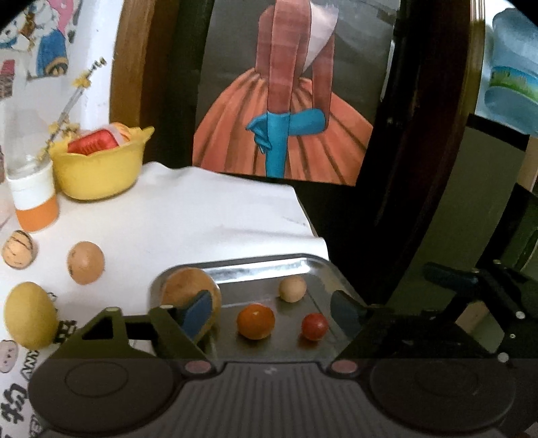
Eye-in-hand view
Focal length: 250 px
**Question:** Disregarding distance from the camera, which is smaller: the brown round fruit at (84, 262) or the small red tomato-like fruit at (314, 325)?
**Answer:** small red tomato-like fruit

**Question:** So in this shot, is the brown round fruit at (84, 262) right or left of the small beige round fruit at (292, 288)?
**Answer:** left

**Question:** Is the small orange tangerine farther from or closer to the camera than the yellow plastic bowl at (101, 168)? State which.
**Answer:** closer

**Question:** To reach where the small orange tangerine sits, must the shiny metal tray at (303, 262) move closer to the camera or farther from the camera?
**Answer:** closer

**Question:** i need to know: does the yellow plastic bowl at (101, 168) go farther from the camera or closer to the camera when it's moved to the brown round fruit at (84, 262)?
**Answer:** closer

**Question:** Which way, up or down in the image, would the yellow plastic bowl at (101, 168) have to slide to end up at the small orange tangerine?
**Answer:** down

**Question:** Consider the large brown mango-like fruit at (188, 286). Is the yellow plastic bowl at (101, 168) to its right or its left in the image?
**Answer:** left

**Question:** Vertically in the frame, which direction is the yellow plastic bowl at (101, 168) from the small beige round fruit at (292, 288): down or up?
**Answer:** up

